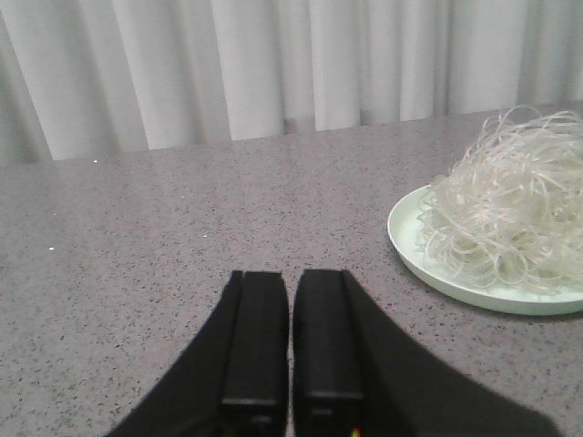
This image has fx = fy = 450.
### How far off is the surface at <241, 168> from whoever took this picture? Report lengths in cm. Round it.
60

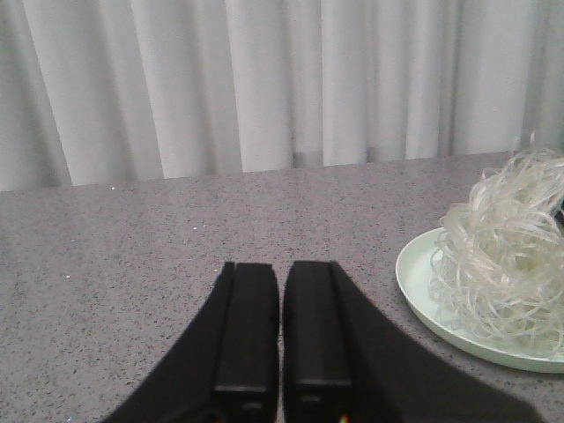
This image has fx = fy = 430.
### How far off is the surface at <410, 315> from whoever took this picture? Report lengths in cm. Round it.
36

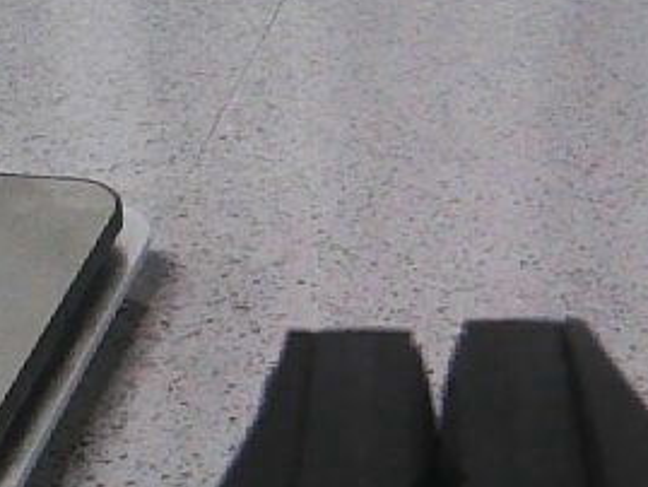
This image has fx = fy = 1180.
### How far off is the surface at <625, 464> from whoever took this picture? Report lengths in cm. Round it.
9

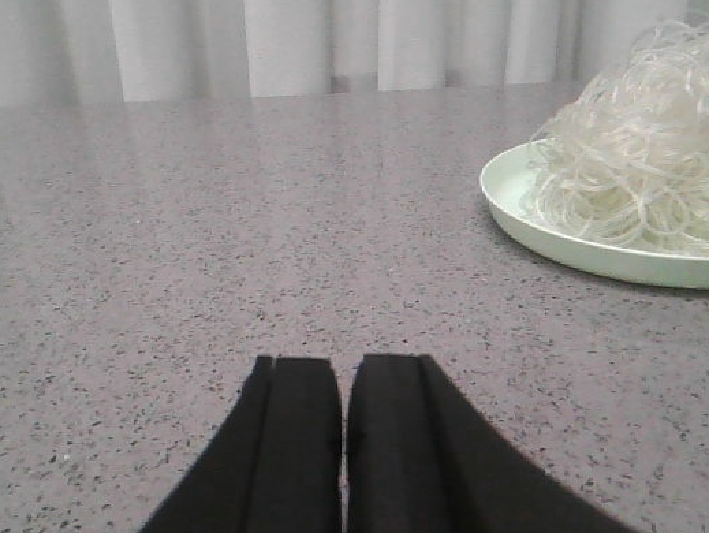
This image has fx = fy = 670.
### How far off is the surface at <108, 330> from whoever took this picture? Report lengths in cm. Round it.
29

